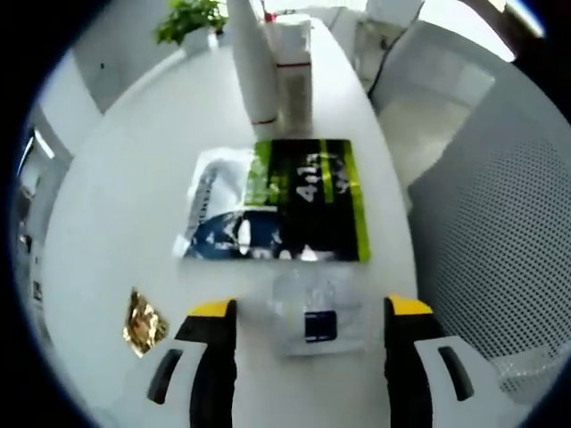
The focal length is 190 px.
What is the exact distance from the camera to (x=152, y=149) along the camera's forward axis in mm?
200

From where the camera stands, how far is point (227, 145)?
183 mm

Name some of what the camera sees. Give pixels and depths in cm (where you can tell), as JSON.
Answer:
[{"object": "white box", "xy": [292, 77], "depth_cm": 11.7}, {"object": "tall white tube", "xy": [253, 62], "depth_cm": 9.4}, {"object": "gold foil packet", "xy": [144, 321]}, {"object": "green-black sachet", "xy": [317, 201], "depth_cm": 14.7}, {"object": "white table", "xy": [115, 206]}, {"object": "small clear sachet", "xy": [308, 317]}]

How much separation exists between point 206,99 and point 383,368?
404 millimetres

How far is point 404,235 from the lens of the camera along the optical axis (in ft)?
0.447

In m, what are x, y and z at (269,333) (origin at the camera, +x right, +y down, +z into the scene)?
(-0.022, 0.078, 0.112)

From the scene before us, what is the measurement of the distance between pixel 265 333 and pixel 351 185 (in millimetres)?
133

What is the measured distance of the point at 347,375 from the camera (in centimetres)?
9.6

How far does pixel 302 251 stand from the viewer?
133 mm

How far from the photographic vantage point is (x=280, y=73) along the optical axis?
0.372 ft

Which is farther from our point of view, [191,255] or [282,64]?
[191,255]

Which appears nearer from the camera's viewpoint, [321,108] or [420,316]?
[420,316]

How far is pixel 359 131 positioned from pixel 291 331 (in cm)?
19.8

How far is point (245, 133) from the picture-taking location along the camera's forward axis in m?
0.190

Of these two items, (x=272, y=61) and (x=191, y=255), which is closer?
(x=272, y=61)

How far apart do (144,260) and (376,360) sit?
219 mm

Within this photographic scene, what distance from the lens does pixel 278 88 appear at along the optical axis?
0.410 feet

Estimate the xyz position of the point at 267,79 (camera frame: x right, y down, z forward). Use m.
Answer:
(-0.026, -0.104, 0.112)
